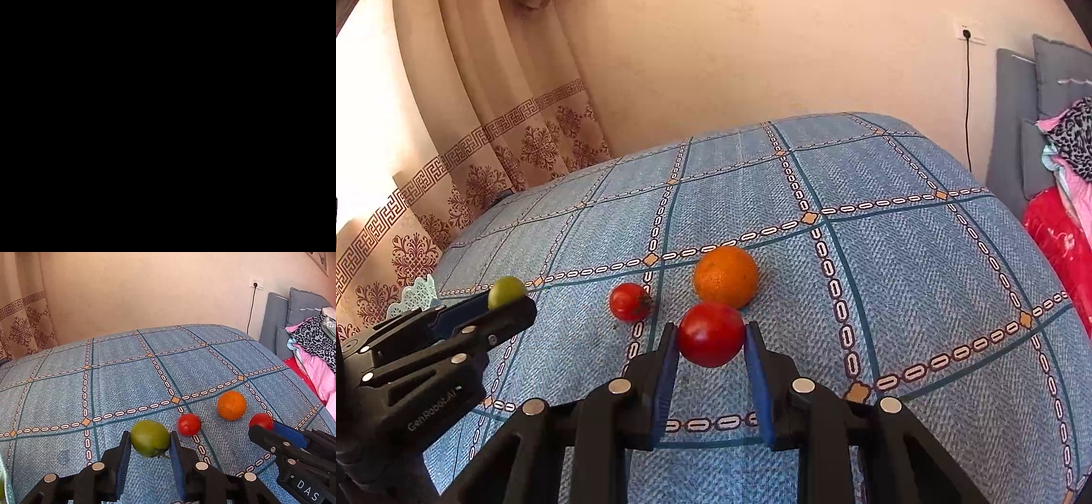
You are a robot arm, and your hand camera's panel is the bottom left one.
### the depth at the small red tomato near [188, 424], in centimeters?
17.2

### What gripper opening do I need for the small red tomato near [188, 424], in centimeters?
2.9

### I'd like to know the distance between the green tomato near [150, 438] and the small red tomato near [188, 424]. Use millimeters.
77

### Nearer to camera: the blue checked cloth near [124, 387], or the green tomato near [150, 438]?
green tomato

